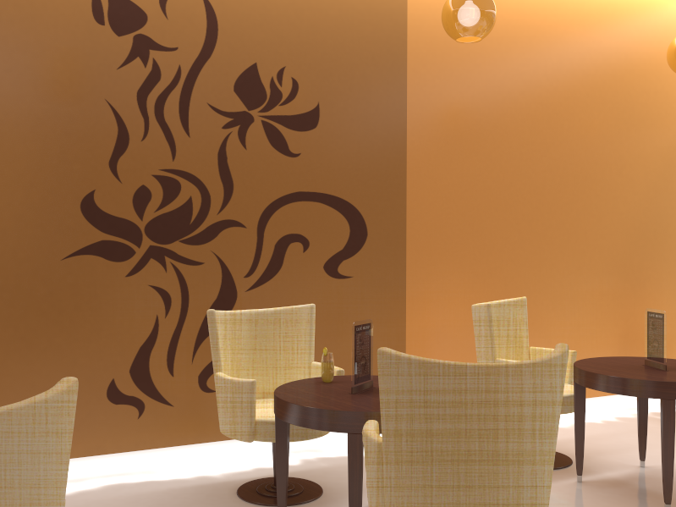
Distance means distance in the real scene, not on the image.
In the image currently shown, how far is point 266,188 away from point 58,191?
1.32 metres

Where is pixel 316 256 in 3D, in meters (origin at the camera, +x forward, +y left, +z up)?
(5.15, 0.15, -0.02)

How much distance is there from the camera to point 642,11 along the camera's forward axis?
6.58 meters

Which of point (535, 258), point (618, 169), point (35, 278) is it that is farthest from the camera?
point (618, 169)

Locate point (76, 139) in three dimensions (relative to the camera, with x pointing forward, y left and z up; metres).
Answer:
(4.41, 1.55, 0.68)

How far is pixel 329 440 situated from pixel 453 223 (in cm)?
184

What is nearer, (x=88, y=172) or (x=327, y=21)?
(x=88, y=172)

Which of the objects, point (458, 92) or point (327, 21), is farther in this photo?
point (458, 92)

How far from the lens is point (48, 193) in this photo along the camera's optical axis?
434 centimetres

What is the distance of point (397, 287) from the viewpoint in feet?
17.9

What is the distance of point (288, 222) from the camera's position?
505 cm

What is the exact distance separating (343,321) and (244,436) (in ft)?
5.04

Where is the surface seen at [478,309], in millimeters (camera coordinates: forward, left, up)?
(4734, -880, -350)

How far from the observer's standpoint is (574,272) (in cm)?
625

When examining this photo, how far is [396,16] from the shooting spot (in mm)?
5422

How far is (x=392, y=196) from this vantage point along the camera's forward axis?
5.43 meters

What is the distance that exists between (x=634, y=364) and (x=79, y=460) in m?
3.38

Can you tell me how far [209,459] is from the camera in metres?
4.80

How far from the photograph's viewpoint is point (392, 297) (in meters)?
5.44

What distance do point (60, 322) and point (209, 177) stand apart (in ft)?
4.16

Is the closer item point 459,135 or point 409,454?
point 409,454

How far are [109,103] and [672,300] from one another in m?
5.11

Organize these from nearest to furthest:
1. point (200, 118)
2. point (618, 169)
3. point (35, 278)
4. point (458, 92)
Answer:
point (35, 278) → point (200, 118) → point (458, 92) → point (618, 169)
